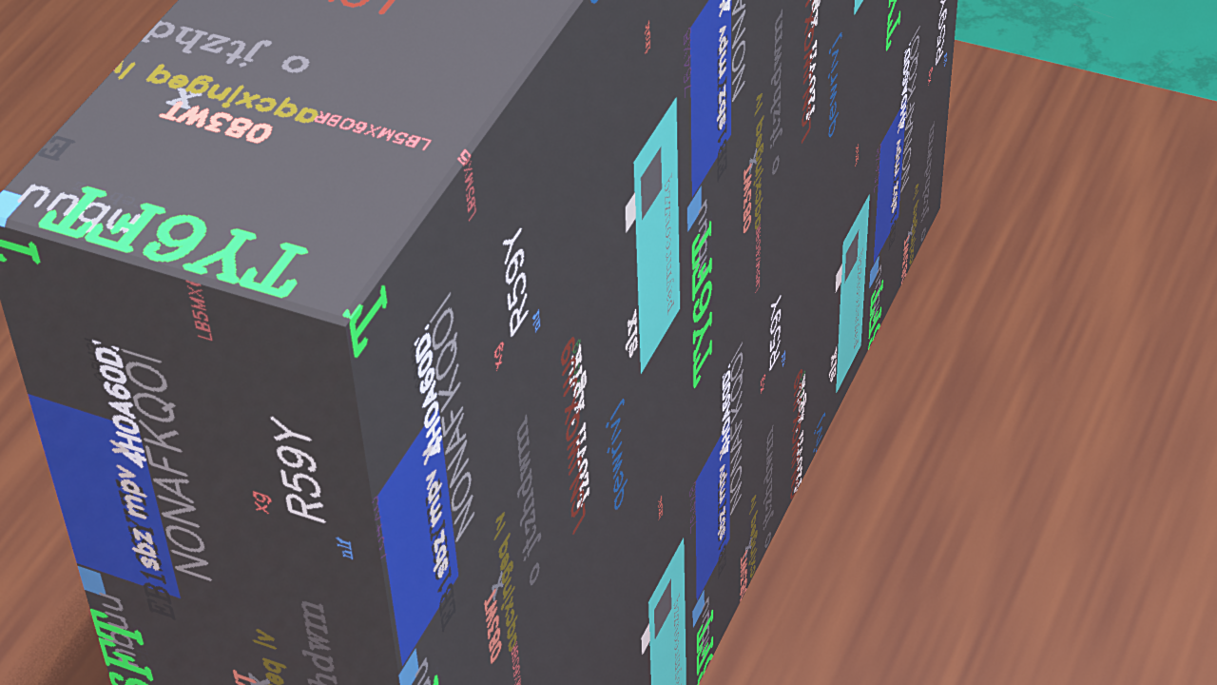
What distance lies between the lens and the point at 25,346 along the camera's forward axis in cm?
33.3

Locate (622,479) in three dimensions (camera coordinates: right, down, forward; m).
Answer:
(0.002, 0.025, 0.428)

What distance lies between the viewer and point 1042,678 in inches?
20.48

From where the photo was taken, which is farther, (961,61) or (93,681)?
(961,61)

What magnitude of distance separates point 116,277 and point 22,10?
1.368ft

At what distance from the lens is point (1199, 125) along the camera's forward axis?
651mm

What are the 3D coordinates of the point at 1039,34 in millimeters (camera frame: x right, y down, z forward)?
(397, -284, 2210)

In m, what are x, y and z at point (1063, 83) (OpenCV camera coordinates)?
(0.126, -0.072, 0.666)

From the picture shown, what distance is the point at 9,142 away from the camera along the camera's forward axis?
2.174 feet

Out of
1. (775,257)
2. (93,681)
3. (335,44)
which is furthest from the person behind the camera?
(93,681)

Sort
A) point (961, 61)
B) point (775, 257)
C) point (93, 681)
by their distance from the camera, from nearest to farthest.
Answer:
point (775, 257) < point (93, 681) < point (961, 61)

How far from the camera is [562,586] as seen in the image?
1.351ft

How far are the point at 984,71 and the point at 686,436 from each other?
24.7 centimetres

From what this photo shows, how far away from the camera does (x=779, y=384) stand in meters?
0.52

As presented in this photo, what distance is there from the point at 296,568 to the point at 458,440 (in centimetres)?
3.0

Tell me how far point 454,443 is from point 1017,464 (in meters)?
0.25

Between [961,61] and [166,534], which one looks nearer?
[166,534]

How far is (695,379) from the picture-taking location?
0.46 meters

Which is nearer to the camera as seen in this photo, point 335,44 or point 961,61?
point 335,44

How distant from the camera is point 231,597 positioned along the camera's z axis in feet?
1.16

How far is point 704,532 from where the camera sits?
19.33 inches

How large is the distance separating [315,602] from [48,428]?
4.6 cm
